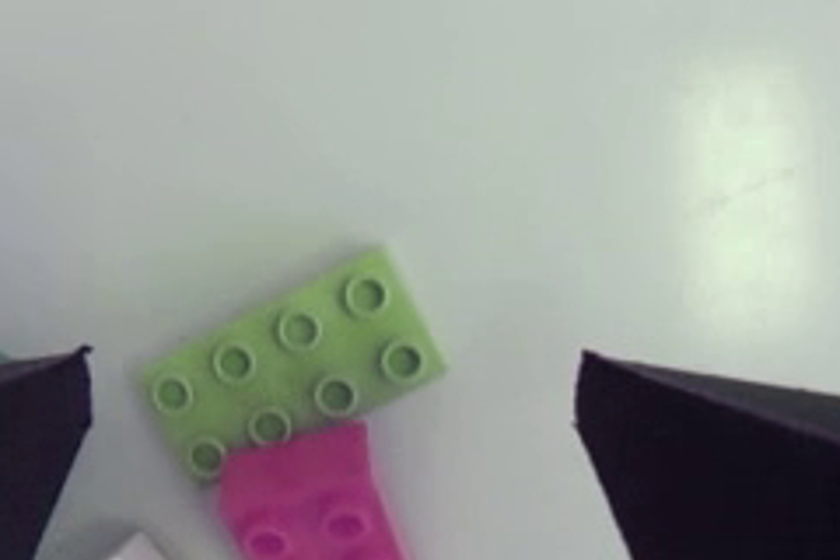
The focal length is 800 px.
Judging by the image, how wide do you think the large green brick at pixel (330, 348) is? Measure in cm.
2.9 centimeters
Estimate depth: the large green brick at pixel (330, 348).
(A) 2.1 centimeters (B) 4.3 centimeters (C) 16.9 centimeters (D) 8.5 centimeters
(C)
